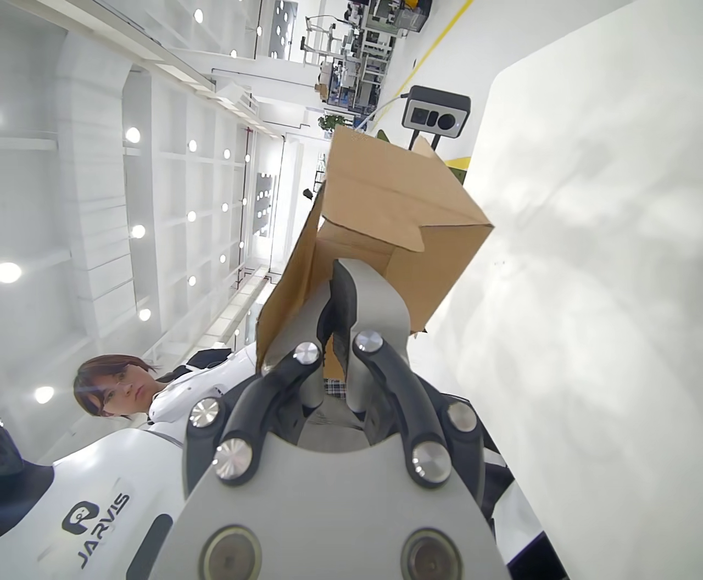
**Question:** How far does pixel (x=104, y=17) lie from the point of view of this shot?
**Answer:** Its depth is about 8.8 ft.

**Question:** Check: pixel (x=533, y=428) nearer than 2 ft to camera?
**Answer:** yes

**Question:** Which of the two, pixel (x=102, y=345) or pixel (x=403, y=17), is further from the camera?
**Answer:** The more distant is pixel (x=102, y=345).

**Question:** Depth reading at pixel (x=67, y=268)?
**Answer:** It's roughly 11.4 ft from the lens.

